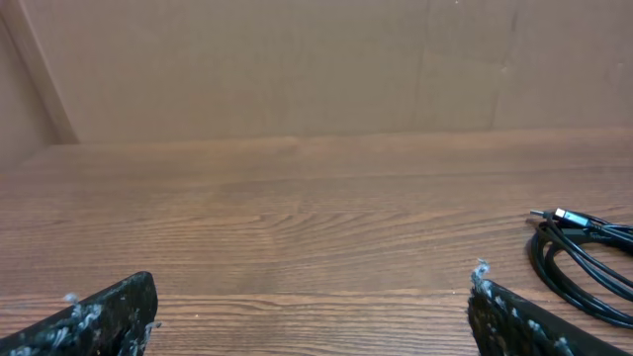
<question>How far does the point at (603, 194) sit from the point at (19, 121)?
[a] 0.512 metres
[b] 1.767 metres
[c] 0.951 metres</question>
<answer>[c] 0.951 metres</answer>
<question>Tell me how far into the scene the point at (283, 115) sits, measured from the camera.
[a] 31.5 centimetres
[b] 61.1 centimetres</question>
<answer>[b] 61.1 centimetres</answer>
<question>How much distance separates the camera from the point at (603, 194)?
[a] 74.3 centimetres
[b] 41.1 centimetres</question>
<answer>[b] 41.1 centimetres</answer>
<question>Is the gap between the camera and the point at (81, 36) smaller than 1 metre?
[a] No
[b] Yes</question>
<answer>[b] Yes</answer>
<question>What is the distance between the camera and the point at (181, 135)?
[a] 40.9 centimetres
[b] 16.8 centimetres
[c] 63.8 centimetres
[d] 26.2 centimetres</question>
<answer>[c] 63.8 centimetres</answer>
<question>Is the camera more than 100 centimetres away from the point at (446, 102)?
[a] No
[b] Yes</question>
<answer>[a] No</answer>
